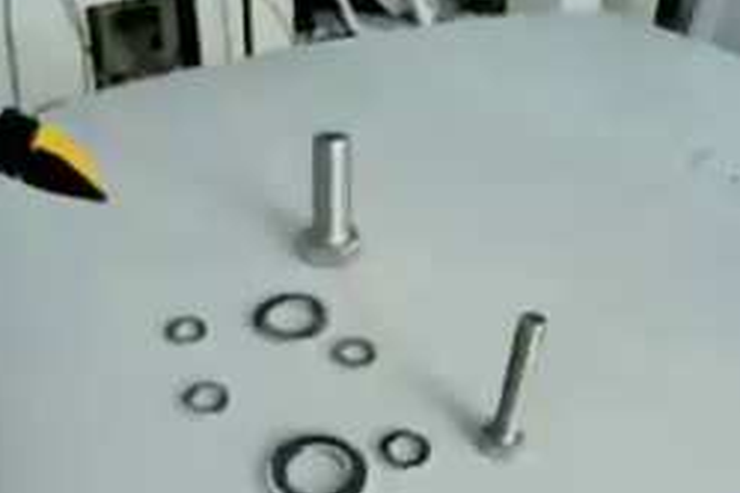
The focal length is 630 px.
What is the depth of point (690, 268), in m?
0.31
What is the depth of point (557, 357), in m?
0.26
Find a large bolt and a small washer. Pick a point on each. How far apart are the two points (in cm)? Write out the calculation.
Large bolt: pixel (334, 242), depth ≈ 31.7 cm
Small washer: pixel (286, 316), depth ≈ 28.9 cm
Gap across the image ≈ 4.3 cm
Depth gap = 31.7 − 28.9 = 2.8 cm
Straight-line distance = √(gap across the image² + depth gap²) = √(4.3² + 2.8²) = 5.1 cm
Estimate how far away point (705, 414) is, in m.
0.22
